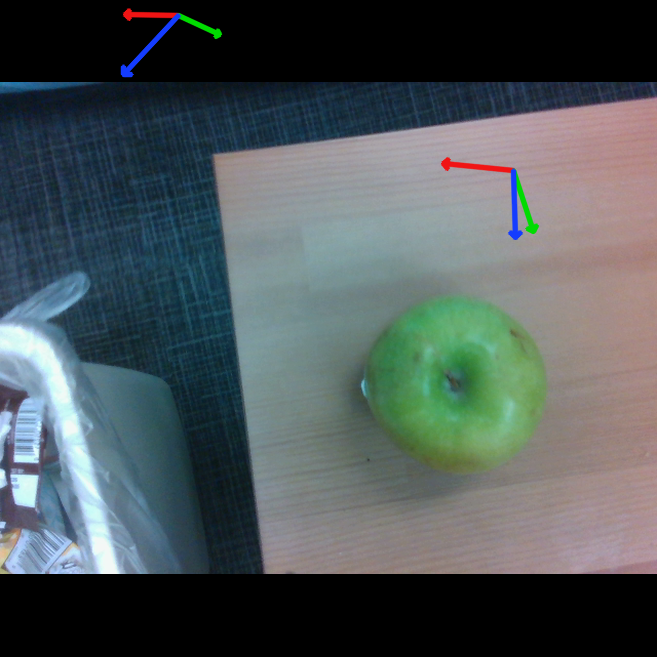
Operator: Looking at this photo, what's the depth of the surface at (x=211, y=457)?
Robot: approximately 68.8 cm
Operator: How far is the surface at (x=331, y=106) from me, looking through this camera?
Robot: approximately 74.3 cm
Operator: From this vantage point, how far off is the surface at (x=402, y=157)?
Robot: approximately 30.2 cm
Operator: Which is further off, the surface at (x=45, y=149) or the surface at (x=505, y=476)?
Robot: the surface at (x=45, y=149)
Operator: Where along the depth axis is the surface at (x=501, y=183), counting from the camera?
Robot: approximately 30.3 cm
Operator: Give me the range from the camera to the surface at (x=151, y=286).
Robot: approximately 69.8 cm
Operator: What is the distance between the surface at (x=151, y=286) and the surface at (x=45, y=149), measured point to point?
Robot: approximately 19.9 cm
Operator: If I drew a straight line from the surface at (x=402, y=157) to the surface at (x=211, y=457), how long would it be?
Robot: approximately 47.6 cm
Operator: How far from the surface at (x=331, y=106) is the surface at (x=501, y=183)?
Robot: approximately 48.8 cm
